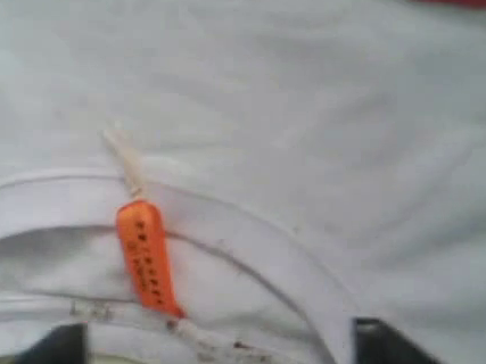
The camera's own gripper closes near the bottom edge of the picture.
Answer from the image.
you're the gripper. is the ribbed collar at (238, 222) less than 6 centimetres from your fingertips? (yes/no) No.
